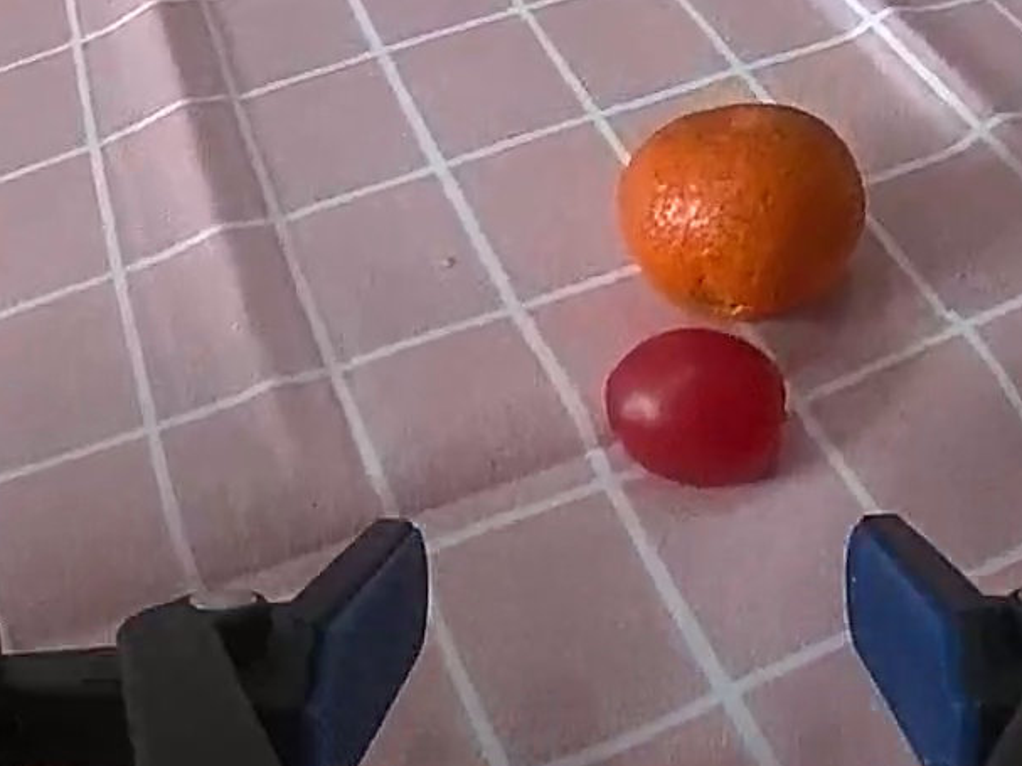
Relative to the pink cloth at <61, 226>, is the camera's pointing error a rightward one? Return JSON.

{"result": "yes"}

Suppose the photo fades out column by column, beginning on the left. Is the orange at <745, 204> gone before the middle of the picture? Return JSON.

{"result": "no"}

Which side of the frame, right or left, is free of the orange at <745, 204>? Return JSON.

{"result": "left"}

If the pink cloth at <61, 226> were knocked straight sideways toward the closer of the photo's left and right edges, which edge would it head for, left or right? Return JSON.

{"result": "left"}

